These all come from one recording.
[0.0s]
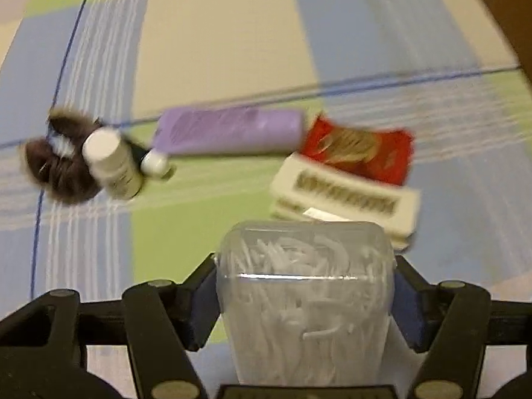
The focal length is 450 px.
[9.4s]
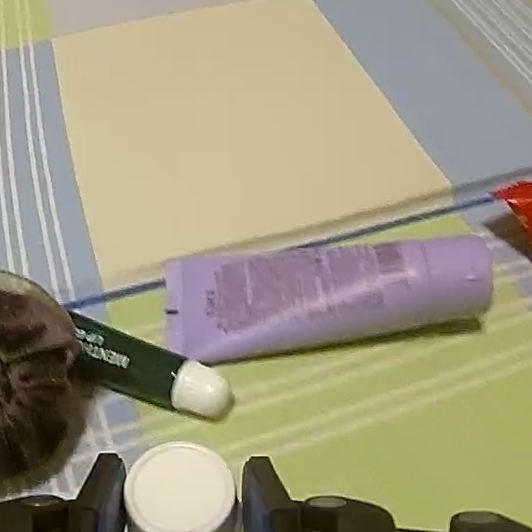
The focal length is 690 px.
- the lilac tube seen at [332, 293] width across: 3 cm
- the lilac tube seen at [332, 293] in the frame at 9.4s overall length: 11 cm
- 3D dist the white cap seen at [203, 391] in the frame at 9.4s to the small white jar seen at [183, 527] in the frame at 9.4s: 8 cm
